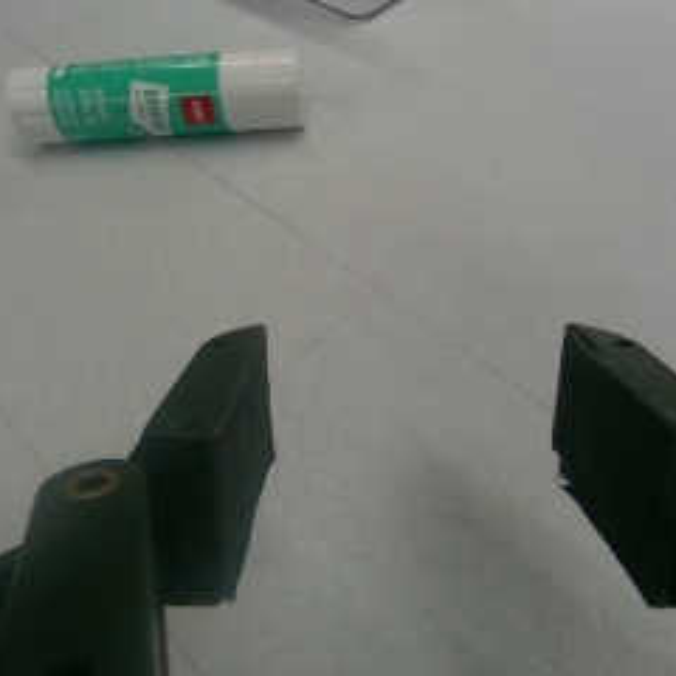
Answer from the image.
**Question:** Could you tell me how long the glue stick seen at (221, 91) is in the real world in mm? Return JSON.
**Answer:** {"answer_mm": 95}

